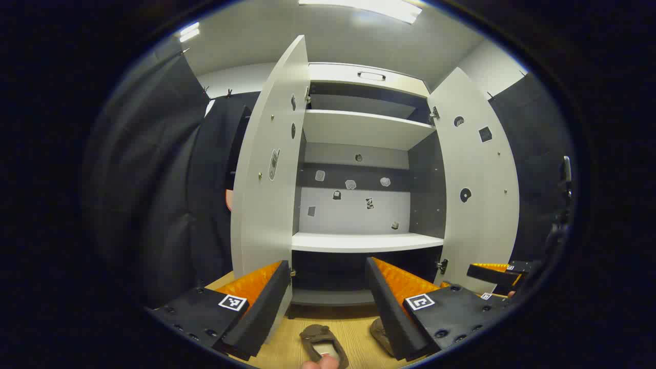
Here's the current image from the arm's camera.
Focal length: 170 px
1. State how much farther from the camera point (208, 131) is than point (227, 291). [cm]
82.4cm
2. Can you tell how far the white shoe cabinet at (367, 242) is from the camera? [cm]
55.2cm
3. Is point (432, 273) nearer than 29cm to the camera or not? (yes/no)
no
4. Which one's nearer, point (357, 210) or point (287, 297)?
point (287, 297)
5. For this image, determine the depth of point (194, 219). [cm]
77.5cm
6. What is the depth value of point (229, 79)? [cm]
113.5cm
